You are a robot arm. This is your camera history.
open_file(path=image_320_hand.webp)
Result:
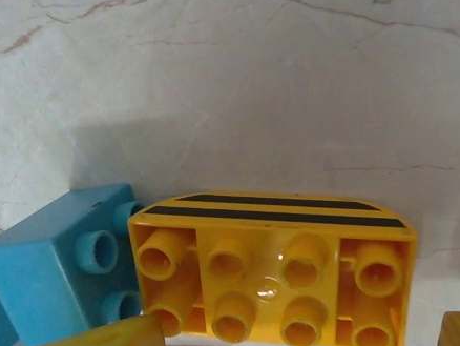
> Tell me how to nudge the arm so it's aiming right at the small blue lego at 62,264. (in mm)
Left 49mm, up 20mm
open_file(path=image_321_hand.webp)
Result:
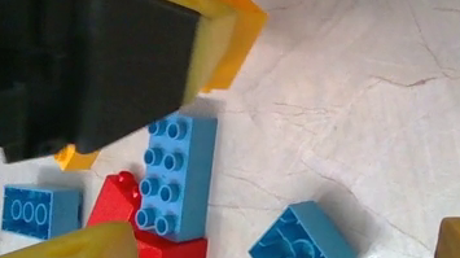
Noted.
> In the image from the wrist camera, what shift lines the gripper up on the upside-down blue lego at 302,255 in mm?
Right 9mm, down 102mm
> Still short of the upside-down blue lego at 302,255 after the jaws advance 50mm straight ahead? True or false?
True
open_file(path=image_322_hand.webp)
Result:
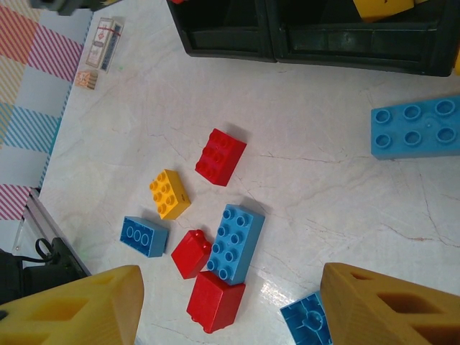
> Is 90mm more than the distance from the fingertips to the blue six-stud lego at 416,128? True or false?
False
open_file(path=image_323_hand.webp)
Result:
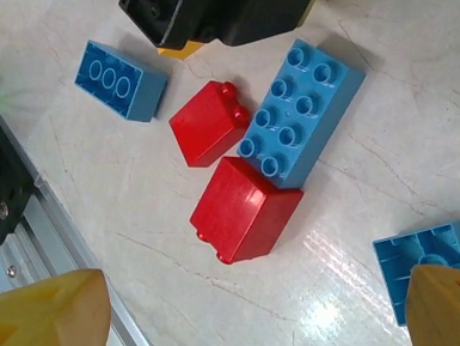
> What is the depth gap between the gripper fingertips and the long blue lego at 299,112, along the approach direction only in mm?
Around 120mm
